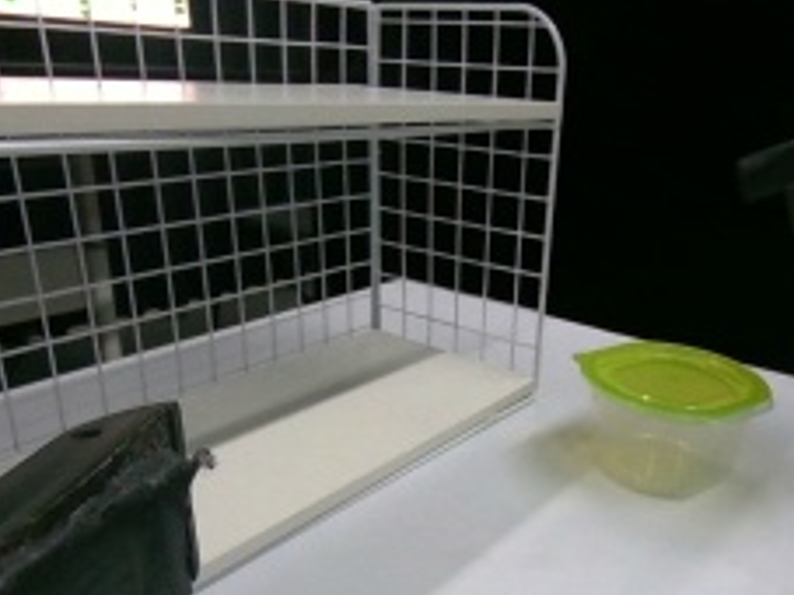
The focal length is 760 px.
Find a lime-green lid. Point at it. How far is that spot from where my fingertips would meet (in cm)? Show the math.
Where the fingertips would meet: pixel (554, 460), depth: about 11.4 cm
Lime-green lid: pixel (673, 379), depth: about 43.1 cm
Forward = object depth - fingertip depth = 43.1 - 11.4 = 31.7 cm
Right of the fingertips: about 9.4 cm
Down from the fingertips: about -2.5 cm
Distance = sqrt(forward^2 + right^2 + down^2) = sqrt(31.7^2 + 9.4^2 + (-2.5)^2) = 33.2 cm
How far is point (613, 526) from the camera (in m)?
0.40
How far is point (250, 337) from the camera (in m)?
0.58
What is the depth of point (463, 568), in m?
0.36
